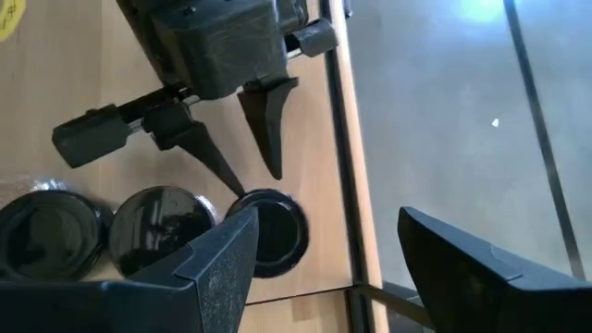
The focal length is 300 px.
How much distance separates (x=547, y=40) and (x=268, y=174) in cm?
209.2

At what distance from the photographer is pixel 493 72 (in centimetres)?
150.5

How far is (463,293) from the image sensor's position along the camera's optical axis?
7.0 centimetres

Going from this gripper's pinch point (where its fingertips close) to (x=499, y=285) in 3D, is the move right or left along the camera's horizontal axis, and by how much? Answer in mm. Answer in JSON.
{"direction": "right", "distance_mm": 29}

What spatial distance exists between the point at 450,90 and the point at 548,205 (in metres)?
0.738

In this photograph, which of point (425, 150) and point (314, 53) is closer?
point (314, 53)

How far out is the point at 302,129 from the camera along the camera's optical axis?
0.273 m

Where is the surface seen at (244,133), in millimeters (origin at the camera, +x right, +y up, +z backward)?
(-50, 29, -260)

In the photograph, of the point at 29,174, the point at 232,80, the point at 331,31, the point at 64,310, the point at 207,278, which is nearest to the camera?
the point at 64,310

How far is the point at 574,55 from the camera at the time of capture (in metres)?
1.680

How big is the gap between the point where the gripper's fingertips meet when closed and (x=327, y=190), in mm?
159

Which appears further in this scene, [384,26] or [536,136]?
[536,136]

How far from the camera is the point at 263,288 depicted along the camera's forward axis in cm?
24.1

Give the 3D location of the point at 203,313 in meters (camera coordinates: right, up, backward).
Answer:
(-0.020, -0.030, -0.061)

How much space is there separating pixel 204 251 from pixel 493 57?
73.29 inches

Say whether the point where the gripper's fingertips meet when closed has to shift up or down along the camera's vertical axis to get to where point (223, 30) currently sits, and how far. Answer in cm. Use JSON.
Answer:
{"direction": "up", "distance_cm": 7.5}

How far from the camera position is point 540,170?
4.793ft

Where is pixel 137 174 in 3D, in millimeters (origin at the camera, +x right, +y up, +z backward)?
(-128, -6, -232)

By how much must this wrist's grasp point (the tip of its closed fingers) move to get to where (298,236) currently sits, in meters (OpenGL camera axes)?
(-0.012, -0.017, -0.042)

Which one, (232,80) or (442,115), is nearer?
(232,80)

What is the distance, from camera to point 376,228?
1.193 m

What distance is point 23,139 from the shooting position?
0.838 ft

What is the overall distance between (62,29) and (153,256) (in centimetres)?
26.5

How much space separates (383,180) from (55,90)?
1.129 m

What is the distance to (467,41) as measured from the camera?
150.2 cm

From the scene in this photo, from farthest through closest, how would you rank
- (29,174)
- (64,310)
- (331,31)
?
1. (29,174)
2. (331,31)
3. (64,310)

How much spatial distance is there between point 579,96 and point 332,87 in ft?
6.612
